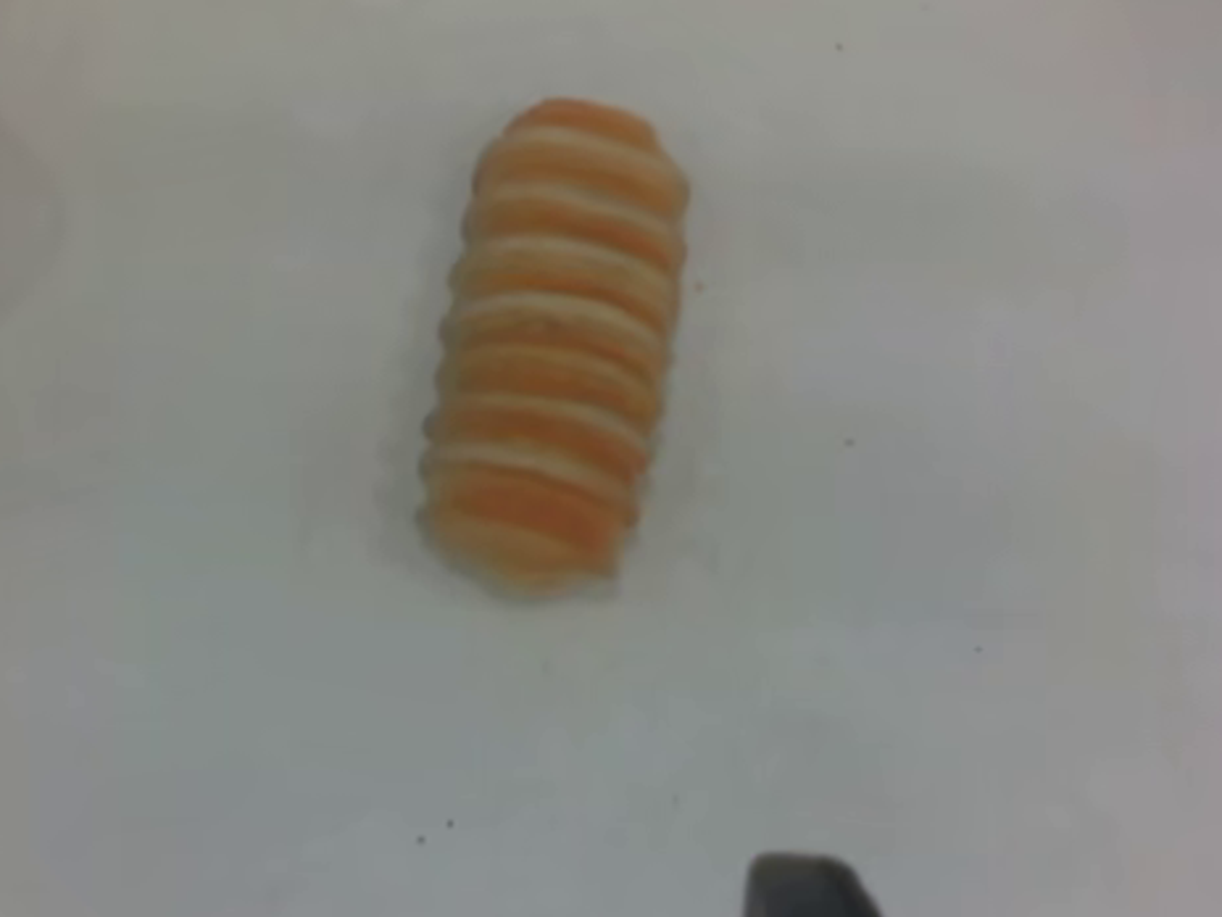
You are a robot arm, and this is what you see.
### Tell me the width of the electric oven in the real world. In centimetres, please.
Not in the image

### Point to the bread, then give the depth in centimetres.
554,343, 42.2 centimetres

